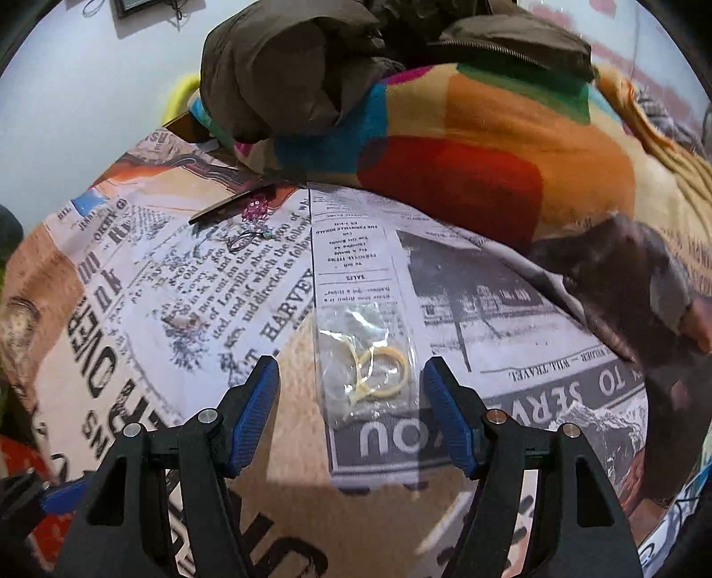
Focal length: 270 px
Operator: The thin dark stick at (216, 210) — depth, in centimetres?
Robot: 20 centimetres
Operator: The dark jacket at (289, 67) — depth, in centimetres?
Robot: 14 centimetres
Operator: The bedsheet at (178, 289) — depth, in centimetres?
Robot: 16 centimetres
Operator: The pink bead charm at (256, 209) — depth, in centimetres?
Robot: 19 centimetres
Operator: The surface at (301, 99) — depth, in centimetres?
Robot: 16 centimetres
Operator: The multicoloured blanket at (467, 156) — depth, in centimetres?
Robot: 19 centimetres
